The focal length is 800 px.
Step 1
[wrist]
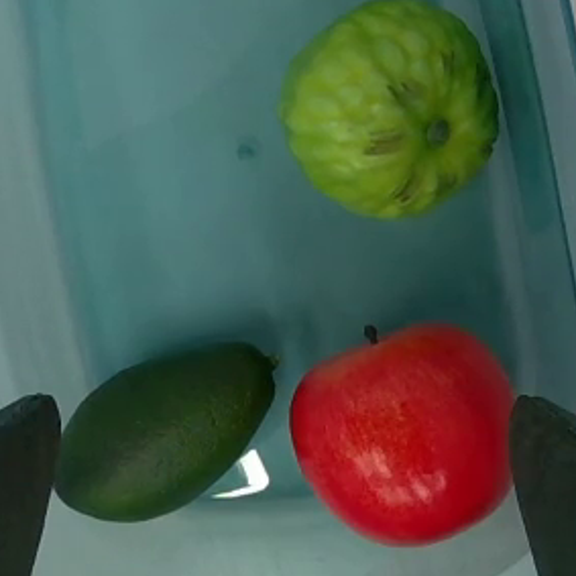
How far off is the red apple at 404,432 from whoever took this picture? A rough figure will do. 25 cm
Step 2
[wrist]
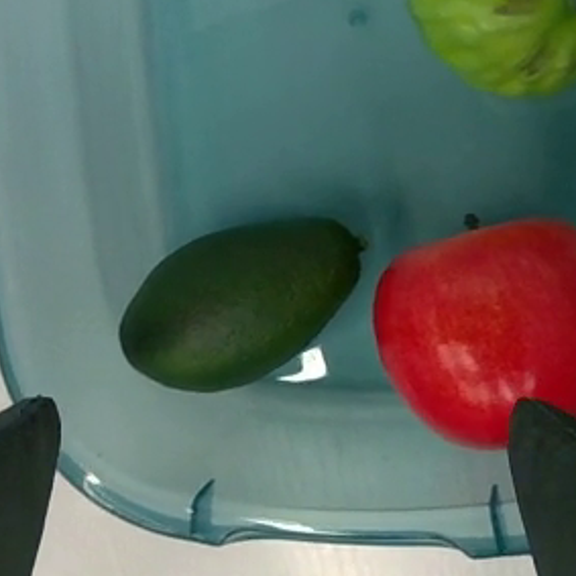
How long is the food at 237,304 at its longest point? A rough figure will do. 9 cm
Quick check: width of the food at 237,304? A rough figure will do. 6 cm
